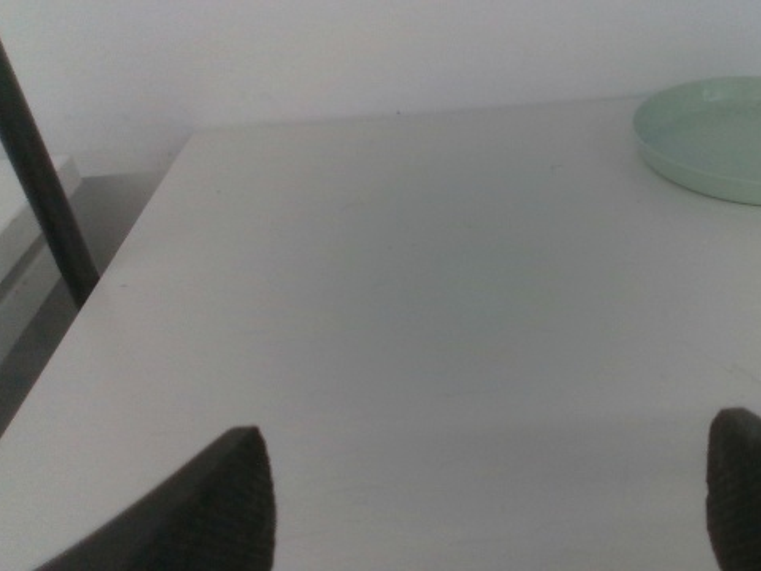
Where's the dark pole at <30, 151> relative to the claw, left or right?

left

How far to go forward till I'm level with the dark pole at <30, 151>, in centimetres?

approx. 27.2 cm

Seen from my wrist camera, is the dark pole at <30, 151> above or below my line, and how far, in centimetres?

up 0.4 cm

